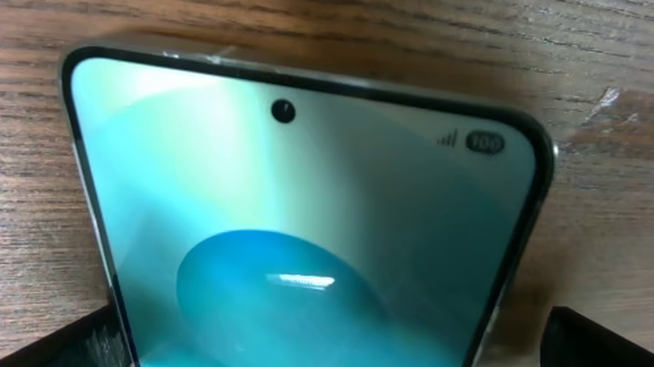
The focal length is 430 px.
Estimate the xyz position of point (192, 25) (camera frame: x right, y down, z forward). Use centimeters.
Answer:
(-2.2, -2.6, 7.0)

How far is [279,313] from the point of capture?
89 mm

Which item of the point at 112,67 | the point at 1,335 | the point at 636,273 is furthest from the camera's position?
the point at 636,273

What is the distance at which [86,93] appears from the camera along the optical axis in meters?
0.068

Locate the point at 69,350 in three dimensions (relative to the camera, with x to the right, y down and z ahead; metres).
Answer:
(-0.045, 0.029, 0.076)

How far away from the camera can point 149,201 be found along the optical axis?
0.077 meters

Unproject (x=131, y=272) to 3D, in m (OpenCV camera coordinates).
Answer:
(-0.038, 0.017, 0.086)

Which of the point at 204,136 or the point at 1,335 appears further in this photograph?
the point at 1,335

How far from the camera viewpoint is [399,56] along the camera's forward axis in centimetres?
8.1

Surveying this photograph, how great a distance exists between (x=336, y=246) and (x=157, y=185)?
0.110 ft

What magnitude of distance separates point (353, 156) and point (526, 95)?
48mm

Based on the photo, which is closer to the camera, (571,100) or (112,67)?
(112,67)

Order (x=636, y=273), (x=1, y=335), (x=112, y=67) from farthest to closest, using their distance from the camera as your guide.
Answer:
(x=636, y=273), (x=1, y=335), (x=112, y=67)

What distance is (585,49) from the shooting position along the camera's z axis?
0.090 meters

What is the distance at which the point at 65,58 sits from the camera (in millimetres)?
69

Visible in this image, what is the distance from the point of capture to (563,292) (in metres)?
0.137

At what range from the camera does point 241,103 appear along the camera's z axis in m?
0.068

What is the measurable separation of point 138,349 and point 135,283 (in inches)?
0.78

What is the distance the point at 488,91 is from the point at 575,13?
0.076ft

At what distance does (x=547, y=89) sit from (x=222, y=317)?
0.086 meters

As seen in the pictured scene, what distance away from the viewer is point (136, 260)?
0.084 m

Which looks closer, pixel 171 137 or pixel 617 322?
pixel 171 137
